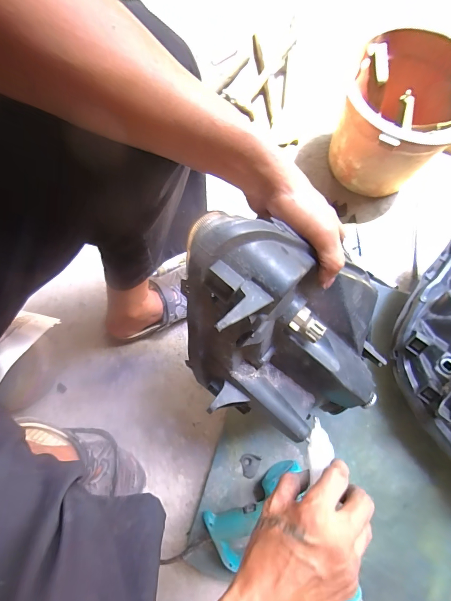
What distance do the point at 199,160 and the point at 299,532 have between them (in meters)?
0.314

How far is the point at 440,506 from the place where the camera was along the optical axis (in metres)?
0.514

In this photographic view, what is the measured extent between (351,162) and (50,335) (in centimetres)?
73.9

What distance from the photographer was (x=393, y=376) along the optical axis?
0.544 metres

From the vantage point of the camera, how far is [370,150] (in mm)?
598

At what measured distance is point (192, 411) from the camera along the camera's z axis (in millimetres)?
596

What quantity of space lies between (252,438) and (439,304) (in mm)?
398

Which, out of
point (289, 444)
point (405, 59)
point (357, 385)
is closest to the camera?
point (357, 385)

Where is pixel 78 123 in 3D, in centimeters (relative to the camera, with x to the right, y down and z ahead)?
(-11.0, -13.2, 23.5)

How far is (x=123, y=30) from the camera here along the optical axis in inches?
7.65

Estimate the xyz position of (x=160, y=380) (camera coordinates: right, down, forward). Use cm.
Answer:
(-13.4, 16.5, 62.3)

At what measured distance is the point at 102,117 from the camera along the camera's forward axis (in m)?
0.224

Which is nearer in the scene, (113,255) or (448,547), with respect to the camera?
(113,255)

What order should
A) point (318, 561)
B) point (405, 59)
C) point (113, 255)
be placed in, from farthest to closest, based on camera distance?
point (405, 59)
point (113, 255)
point (318, 561)

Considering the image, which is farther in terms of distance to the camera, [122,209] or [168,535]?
[168,535]

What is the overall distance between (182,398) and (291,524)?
1.283ft

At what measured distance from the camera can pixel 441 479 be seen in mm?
525

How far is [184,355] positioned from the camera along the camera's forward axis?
2.079ft

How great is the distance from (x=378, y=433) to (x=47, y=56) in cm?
65.2

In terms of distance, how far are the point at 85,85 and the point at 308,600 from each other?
397 mm

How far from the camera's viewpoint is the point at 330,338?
34.8 cm

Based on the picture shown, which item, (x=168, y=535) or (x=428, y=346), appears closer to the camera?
(x=428, y=346)

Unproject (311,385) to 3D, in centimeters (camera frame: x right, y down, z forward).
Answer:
(10.8, 10.7, 37.6)
